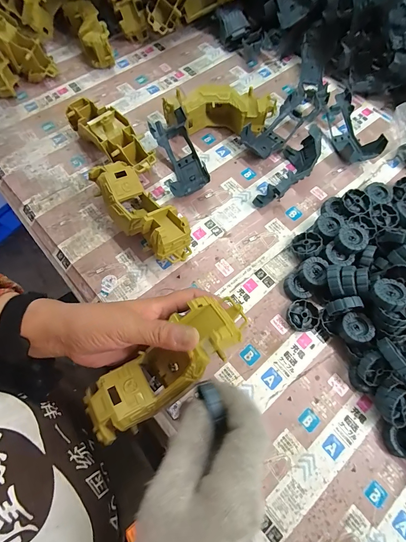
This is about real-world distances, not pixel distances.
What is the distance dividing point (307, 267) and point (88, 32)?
56.0 cm

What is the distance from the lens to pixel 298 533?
287 mm

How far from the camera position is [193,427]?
22.1cm

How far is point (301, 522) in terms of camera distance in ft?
0.955

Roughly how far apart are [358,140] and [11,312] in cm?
55.0

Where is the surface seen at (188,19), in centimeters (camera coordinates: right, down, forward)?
(-2.9, -50.0, 58.3)

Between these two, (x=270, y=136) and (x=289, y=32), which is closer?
(x=270, y=136)

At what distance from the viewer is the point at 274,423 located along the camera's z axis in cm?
32.2

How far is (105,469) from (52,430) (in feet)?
0.252

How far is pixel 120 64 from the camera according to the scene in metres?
0.563

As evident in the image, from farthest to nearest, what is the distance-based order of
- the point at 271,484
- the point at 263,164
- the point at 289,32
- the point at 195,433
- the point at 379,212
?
the point at 289,32 → the point at 263,164 → the point at 379,212 → the point at 271,484 → the point at 195,433

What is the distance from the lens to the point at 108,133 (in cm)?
42.6

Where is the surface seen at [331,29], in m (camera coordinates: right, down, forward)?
(0.225, -0.424, 0.513)

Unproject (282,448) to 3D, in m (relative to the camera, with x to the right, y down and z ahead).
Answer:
(0.088, 0.197, 0.314)

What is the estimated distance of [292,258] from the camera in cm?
39.6

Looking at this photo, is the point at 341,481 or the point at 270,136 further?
the point at 270,136

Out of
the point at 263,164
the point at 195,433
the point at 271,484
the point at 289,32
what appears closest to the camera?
the point at 195,433

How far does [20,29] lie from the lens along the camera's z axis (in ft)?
1.680

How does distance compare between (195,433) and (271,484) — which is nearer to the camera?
(195,433)

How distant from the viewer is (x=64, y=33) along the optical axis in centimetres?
60.2

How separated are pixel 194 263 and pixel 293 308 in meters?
0.141

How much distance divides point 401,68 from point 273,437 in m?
0.578

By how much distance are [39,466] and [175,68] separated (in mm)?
646
